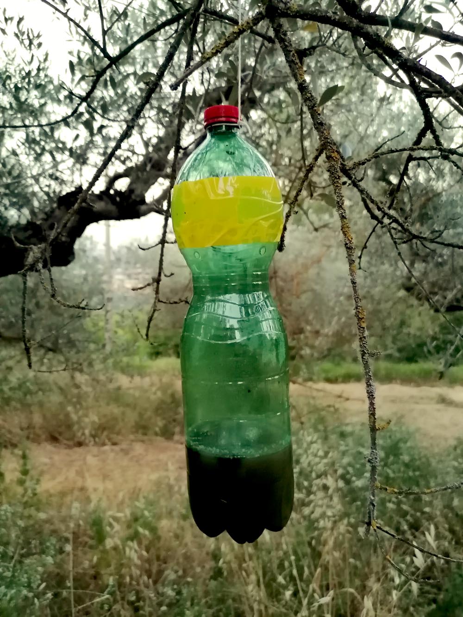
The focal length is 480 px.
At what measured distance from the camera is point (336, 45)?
937mm

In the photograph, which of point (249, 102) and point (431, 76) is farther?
point (249, 102)

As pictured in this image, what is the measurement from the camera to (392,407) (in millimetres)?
1178

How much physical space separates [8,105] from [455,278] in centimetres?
106

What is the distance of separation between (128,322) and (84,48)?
1.98 ft

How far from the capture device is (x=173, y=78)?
102 cm

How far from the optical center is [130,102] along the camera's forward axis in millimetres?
1024

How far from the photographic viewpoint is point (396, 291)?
116cm

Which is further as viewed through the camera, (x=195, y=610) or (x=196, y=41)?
(x=195, y=610)

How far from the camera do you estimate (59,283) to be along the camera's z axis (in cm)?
112

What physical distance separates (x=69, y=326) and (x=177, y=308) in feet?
0.84

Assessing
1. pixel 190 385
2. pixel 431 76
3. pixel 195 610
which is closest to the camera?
pixel 431 76

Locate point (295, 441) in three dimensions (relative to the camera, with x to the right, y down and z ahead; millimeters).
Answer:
(152, 316, 1146)

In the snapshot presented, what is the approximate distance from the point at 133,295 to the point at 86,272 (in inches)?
4.8

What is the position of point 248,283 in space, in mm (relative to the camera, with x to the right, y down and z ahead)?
(21, -31, 588)

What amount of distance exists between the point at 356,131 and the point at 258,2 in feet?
1.94

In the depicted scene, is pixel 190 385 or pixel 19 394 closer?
pixel 190 385

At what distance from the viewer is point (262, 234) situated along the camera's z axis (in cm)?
52

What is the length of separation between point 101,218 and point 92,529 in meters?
0.69

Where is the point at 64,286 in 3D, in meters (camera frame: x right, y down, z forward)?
(-0.39, -0.05, 1.13)

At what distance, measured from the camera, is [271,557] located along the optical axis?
105 centimetres

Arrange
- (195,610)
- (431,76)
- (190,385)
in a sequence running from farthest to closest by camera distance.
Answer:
(195,610), (190,385), (431,76)

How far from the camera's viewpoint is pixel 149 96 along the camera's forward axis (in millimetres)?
422
